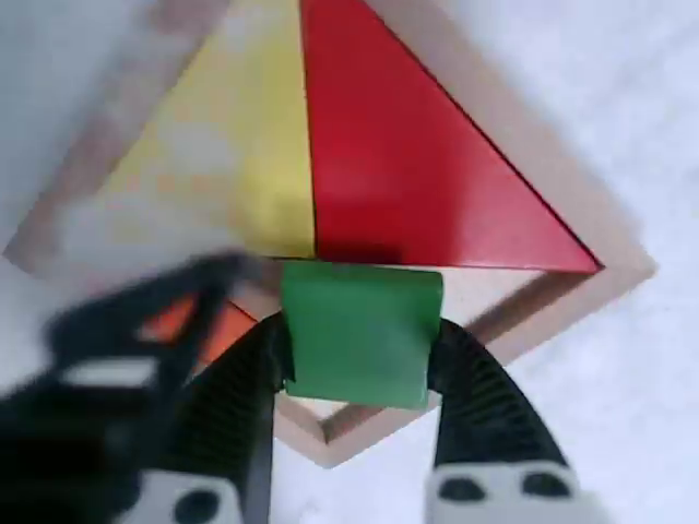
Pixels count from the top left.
How far off is the green square at (356,354) from whoever took this picture?
Its depth is about 11 cm.
Determine whether the spot at pixel (641,314) is positioned farther from the camera than the red triangle at (404,186). Return a boolean.
true
What is the direct line distance between the red triangle at (404,186) and the green square at (356,354)?
Around 4 cm.
I'd like the distance from the camera to the spot at pixel (622,428).
Depth: 16 cm.
